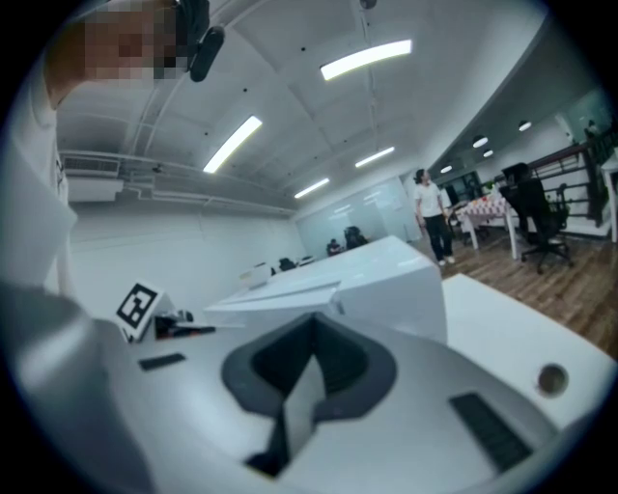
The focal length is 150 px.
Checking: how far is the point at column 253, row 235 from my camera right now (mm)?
4153
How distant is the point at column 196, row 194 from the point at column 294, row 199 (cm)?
420
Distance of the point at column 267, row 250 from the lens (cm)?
447
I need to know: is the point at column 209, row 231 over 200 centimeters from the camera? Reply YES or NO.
YES
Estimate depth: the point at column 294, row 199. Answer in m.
6.21
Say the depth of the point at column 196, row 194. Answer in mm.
2445
